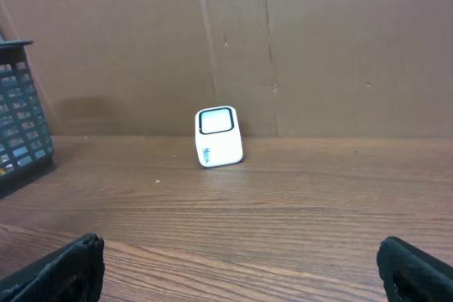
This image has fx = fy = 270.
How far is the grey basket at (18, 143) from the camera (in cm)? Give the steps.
Real span ≈ 26.6 cm
Edges: (18, 41), (18, 174)
Span in the image = 174 − 41 = 133 px
Depth = focal length × real span / span in the image = 270 × 26.6 / 133 = 54.0 cm
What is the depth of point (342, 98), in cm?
57.1
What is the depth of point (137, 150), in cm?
69.0
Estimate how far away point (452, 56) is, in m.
0.479
